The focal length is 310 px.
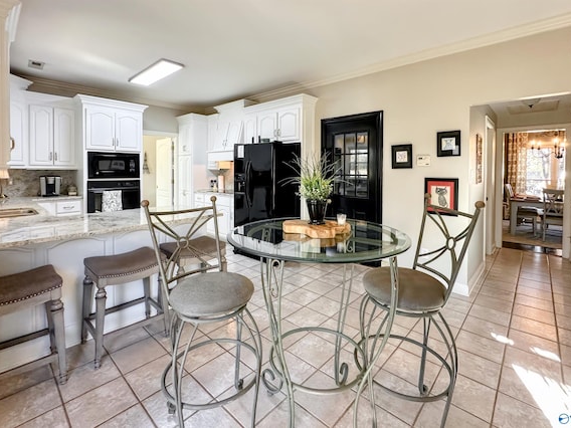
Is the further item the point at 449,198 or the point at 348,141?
the point at 348,141

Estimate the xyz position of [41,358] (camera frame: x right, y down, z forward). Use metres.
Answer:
(-1.50, 0.88, 1.86)

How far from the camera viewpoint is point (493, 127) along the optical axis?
15.5ft

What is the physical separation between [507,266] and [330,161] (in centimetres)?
289

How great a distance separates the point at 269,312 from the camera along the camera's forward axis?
1597mm

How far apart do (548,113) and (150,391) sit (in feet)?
19.9

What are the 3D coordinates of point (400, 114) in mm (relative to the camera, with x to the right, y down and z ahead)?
(1391, -1213, 3799)

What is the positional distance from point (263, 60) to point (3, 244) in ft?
10.7

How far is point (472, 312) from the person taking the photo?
2979 millimetres

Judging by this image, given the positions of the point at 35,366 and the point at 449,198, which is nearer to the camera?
the point at 35,366

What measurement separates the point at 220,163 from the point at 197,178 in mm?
549

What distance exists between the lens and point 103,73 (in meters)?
4.24

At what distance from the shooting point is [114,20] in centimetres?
279

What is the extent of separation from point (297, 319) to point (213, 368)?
3.00 feet

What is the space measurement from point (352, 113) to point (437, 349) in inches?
120

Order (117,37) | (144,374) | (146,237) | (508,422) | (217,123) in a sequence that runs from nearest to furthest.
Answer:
(508,422)
(144,374)
(146,237)
(117,37)
(217,123)

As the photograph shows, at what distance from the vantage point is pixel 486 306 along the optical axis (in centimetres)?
312

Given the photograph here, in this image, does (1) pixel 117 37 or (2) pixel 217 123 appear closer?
(1) pixel 117 37

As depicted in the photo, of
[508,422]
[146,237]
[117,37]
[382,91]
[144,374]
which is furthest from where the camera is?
[382,91]

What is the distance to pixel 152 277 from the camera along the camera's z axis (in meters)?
2.58

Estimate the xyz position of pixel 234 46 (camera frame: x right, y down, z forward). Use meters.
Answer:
(-0.56, -1.84, 3.39)

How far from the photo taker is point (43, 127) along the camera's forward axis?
434cm

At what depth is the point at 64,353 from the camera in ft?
6.01
